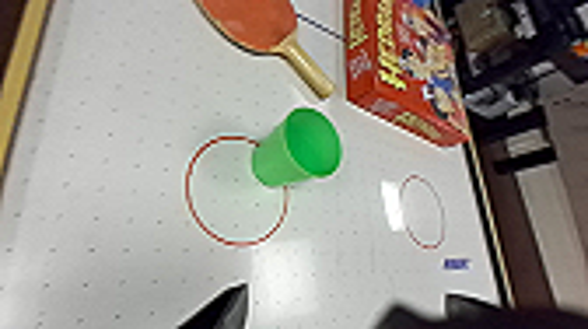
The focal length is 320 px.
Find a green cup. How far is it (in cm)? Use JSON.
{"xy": [288, 162], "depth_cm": 30.8}
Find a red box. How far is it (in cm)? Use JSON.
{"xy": [404, 85], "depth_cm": 52.7}
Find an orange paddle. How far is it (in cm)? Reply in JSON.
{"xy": [257, 22], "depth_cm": 42.9}
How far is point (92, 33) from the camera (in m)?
0.31
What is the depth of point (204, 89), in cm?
36.8
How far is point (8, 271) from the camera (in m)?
0.23
